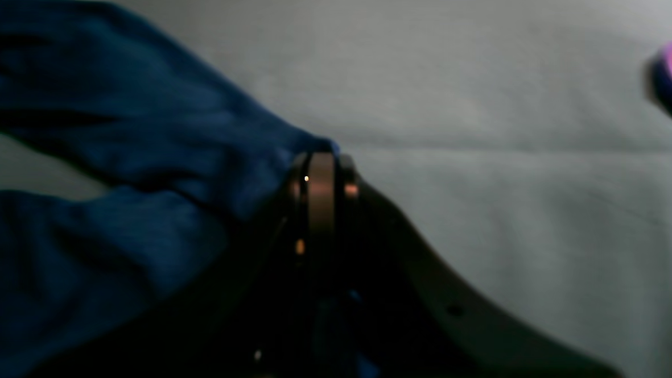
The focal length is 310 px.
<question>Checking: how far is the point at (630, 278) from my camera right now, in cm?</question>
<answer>Around 15.9 cm.</answer>
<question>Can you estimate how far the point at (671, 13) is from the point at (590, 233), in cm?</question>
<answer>Looks like 19.1 cm.</answer>
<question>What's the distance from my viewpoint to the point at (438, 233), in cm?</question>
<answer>The depth is 16.3 cm.</answer>
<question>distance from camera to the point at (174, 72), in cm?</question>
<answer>Roughly 16.7 cm.</answer>
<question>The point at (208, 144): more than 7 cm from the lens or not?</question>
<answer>Yes</answer>
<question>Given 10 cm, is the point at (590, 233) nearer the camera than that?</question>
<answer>No</answer>
